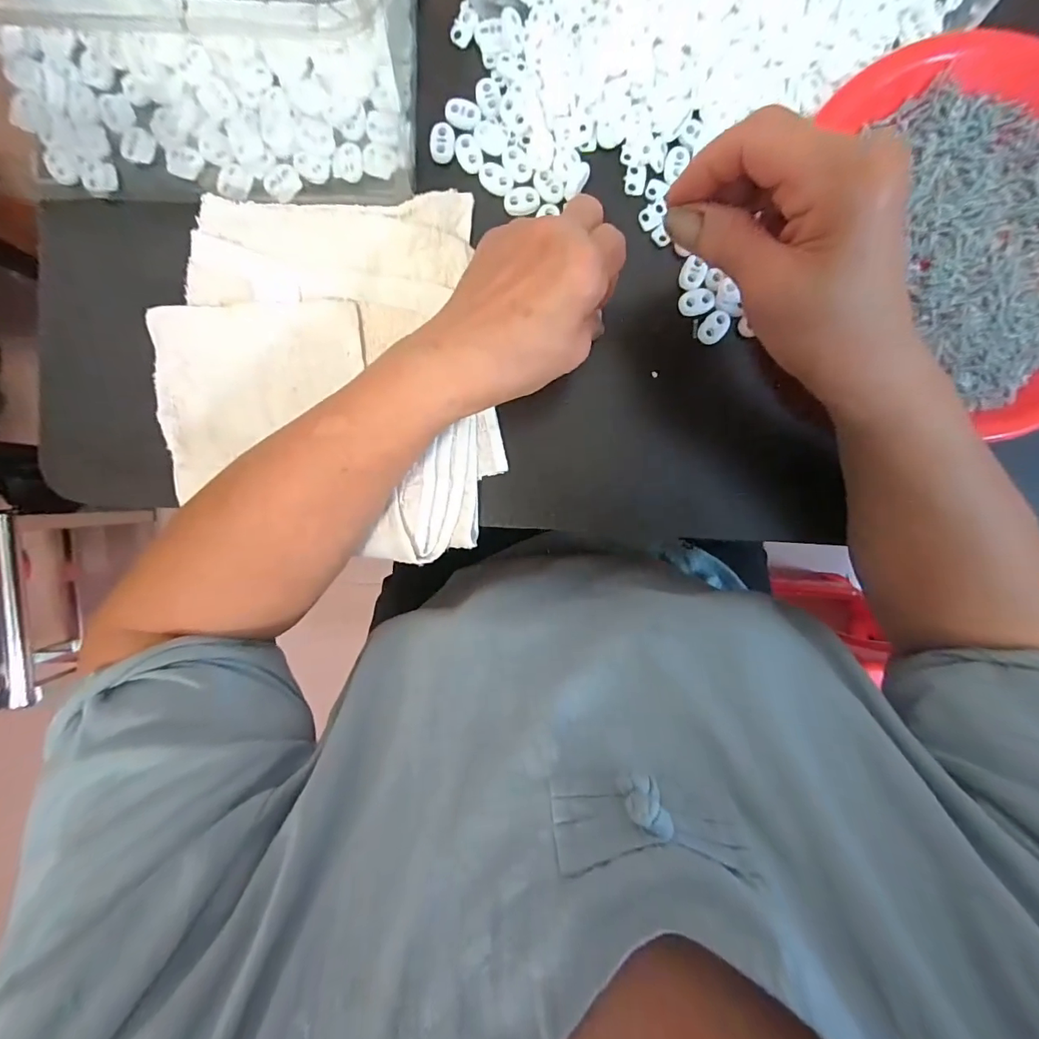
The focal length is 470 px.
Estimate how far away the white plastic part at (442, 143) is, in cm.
29.1
